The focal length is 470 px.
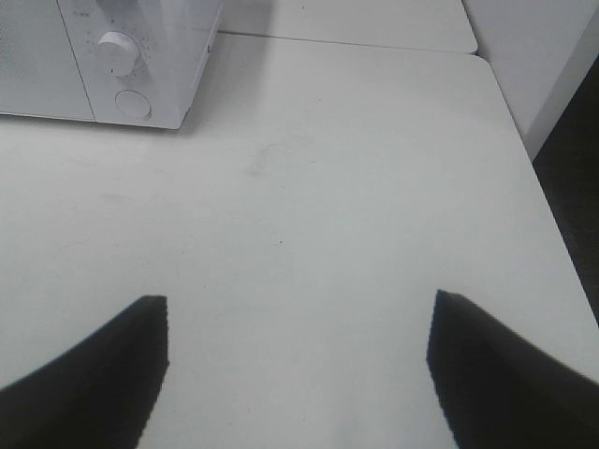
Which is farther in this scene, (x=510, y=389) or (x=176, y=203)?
(x=176, y=203)

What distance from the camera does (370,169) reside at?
52.4 centimetres

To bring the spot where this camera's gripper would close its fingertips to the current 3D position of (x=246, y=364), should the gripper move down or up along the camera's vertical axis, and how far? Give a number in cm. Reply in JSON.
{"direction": "down", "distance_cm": 9.3}

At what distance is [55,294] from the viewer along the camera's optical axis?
397 millimetres

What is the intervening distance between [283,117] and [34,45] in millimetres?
269

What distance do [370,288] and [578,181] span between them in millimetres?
1387

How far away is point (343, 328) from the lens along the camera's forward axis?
39.1 centimetres

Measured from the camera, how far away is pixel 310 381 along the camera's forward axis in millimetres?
360

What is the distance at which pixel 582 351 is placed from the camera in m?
0.39

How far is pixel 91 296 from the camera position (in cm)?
39.8

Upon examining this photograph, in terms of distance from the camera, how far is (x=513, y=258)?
454 mm

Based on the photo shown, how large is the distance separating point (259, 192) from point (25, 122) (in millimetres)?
286

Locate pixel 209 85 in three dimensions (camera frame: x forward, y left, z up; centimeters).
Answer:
(60.8, 11.7, 15.6)

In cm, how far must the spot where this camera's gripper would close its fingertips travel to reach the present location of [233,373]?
26.4

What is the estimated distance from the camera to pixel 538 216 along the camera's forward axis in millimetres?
496

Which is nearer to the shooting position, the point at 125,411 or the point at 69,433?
the point at 69,433

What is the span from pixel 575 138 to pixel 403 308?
1.56 m

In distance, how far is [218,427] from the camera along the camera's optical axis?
335 millimetres

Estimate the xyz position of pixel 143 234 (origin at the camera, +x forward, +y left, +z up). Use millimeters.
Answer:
(444, 147, -27)

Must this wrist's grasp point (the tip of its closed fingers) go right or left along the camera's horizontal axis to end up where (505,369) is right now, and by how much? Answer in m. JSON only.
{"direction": "right", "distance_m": 0.037}

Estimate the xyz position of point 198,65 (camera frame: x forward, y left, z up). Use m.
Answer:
(0.573, 0.122, 0.172)

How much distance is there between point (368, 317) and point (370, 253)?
68 mm

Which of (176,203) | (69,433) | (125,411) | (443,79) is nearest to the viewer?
(69,433)

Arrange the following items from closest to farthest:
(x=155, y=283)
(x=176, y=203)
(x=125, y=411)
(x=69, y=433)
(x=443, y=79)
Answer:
(x=69, y=433), (x=125, y=411), (x=155, y=283), (x=176, y=203), (x=443, y=79)

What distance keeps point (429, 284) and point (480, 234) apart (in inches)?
3.54

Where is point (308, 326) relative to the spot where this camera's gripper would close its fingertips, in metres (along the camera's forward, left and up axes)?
(0.270, -0.007, -0.070)

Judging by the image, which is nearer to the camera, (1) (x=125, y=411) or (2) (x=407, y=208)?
(1) (x=125, y=411)
